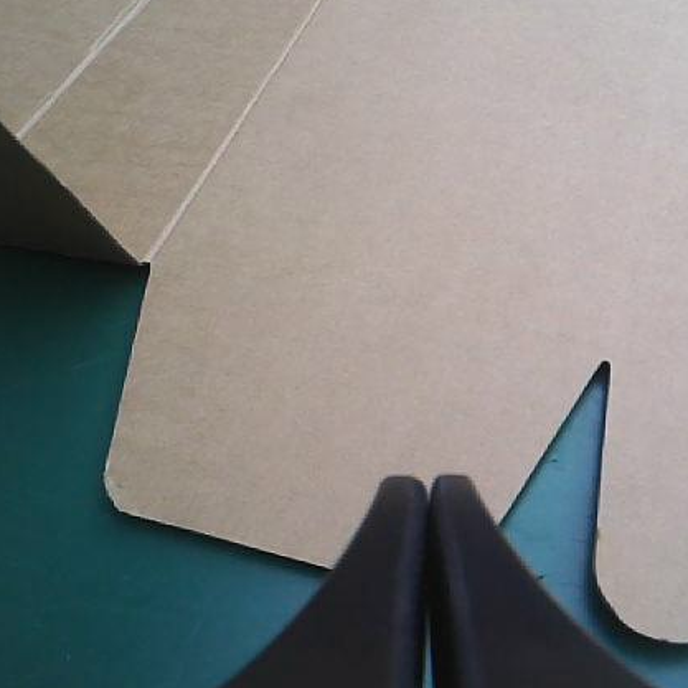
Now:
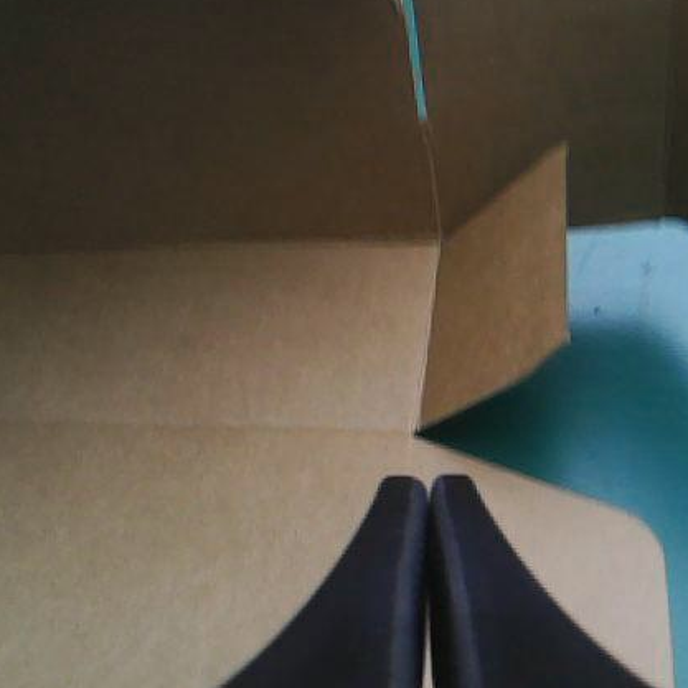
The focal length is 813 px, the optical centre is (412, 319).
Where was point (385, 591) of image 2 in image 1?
on the gripper
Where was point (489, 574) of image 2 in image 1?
on the gripper
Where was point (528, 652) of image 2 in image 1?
on the gripper
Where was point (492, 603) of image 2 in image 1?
on the gripper
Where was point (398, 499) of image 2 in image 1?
on the gripper
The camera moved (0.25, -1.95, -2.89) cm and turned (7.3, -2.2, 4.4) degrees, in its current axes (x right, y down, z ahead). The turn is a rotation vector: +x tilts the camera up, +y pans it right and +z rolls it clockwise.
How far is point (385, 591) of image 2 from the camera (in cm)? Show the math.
In image 1: it moves with the camera, so can't triangulate
Depth ≈ 8.6 cm
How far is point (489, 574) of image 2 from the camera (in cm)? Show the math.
In image 1: it moves with the camera, so can't triangulate
Depth ≈ 8.9 cm
